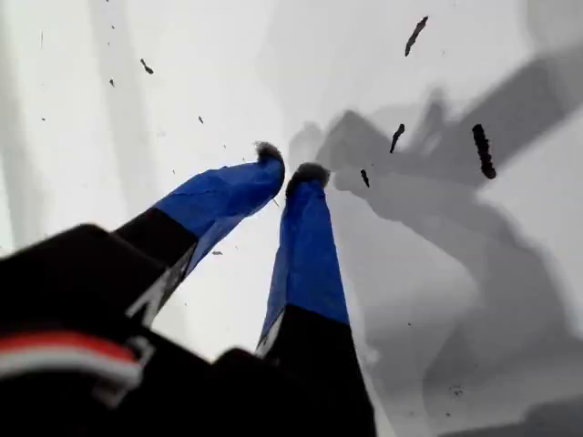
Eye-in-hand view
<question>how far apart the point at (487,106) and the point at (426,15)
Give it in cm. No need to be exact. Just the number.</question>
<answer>3</answer>
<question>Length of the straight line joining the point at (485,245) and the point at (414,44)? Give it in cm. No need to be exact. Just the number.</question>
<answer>7</answer>
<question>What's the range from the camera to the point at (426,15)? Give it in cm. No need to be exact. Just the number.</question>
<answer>13</answer>
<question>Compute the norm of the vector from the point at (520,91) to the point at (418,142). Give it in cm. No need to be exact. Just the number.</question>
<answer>3</answer>
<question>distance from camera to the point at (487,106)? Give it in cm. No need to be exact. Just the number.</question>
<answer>13</answer>
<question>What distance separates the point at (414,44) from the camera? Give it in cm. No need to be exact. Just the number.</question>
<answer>14</answer>
